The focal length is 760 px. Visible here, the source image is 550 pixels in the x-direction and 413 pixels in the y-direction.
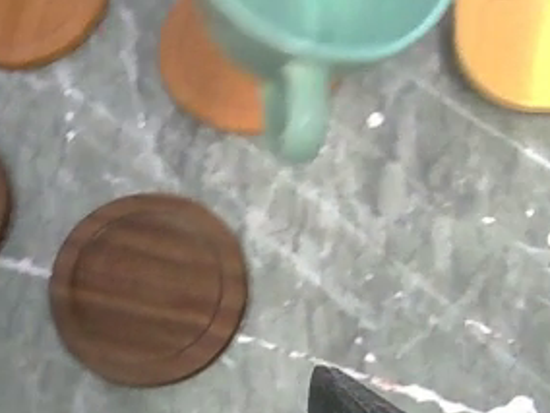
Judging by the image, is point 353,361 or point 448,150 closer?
point 353,361

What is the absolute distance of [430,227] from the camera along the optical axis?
353 mm

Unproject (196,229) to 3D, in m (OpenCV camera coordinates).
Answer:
(-0.036, 0.011, 0.346)

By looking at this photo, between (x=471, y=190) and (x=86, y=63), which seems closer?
(x=471, y=190)

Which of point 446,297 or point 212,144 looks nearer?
point 446,297

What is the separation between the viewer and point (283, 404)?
32.4 centimetres

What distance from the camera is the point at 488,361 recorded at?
332mm

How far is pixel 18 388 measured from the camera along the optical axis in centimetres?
32.4

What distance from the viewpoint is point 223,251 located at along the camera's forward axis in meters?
0.342

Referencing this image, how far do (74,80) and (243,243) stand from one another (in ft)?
0.396

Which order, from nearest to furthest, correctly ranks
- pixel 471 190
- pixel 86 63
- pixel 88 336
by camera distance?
pixel 88 336 → pixel 471 190 → pixel 86 63

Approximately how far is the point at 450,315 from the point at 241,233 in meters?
0.098

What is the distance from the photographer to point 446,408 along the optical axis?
1.065 feet

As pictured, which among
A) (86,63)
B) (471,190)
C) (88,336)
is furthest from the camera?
(86,63)

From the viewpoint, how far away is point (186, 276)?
338mm

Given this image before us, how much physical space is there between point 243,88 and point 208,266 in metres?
0.089

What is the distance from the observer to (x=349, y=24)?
0.269m

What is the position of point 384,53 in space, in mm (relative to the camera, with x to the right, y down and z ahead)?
(29, -41, 220)

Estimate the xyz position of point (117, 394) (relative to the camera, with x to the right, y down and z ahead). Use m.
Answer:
(-0.070, 0.083, 0.324)

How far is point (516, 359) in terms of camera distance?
0.332m

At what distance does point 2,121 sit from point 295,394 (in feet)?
0.644

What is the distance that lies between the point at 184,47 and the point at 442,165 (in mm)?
134

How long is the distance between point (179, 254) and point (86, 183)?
2.39 inches
